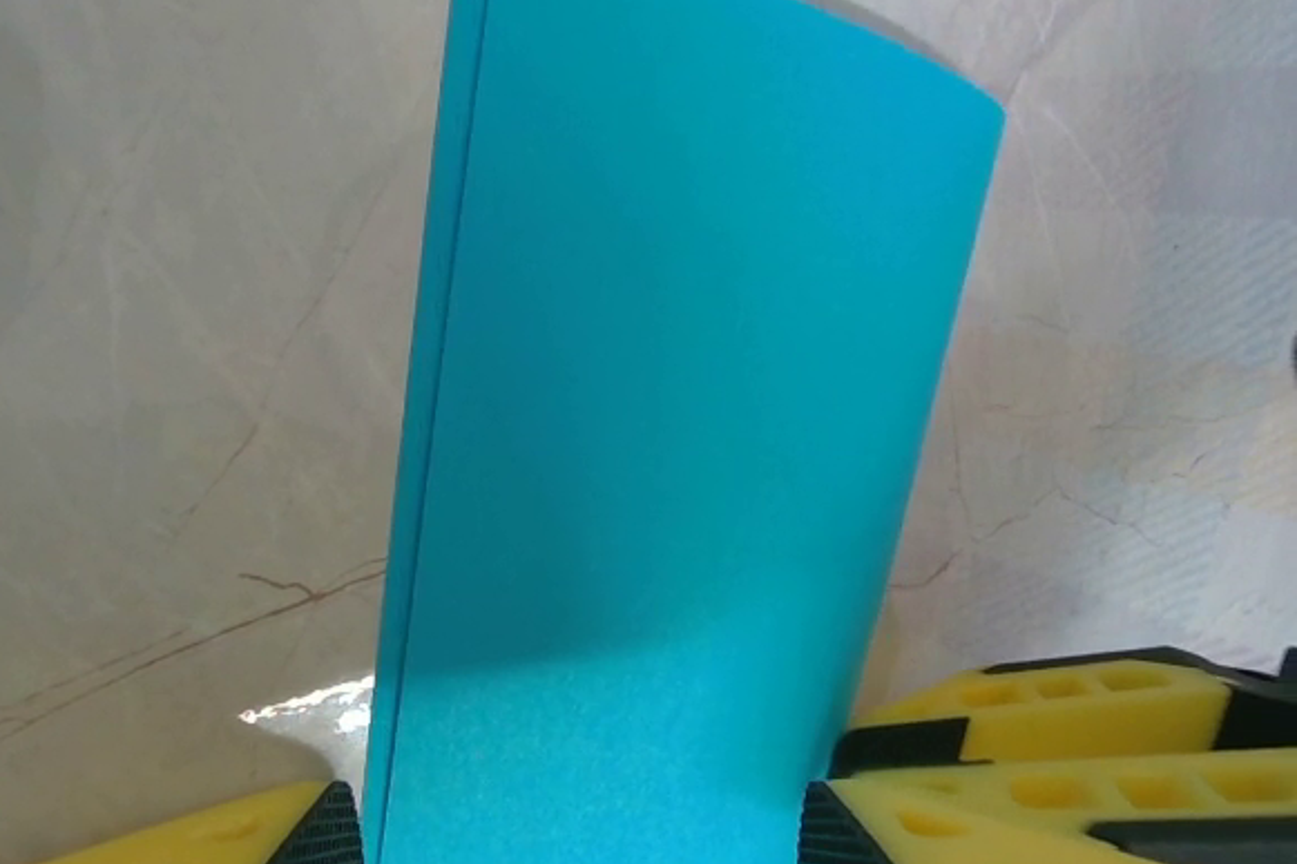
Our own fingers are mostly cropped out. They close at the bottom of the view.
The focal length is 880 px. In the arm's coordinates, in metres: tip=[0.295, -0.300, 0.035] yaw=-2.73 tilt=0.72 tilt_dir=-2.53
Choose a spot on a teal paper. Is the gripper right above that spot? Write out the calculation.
Teal paper: pixel (708, 195)
Where the gripper would land: (489, 757)
Gap right in the image ≈ 0.032 m
Gap up in the image ≈ 0.063 m
Image right, in the arm's axes = (cos(yaw), sin(yaw)) = (cos(-2.73), sin(-2.73)) = (-0.916, -0.400)
Image up, in the arm's axes = (-sin(yaw), cos(yaw)) = (0.400, -0.916)
Move = gap right × image right + gap up × image up = 0.032 × (-0.916, -0.400) + 0.063 × (0.400, -0.916) = (-0.004, -0.071) m
New position = tip + move = (0.295, -0.300) + (-0.004, -0.071) = (0.291, -0.371) m
Length of the move = √((-0.004)² + (-0.071)²) = 0.071 m
Lined up (within 0.02 m)? 0.071 ≥ 0.02, so no
